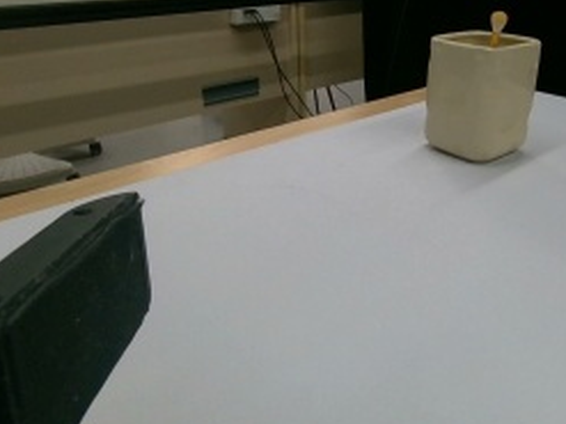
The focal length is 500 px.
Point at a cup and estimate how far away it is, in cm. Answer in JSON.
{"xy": [480, 83], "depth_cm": 43.0}
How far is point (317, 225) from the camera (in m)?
0.365
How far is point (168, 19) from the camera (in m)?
1.424
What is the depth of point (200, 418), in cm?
21.4
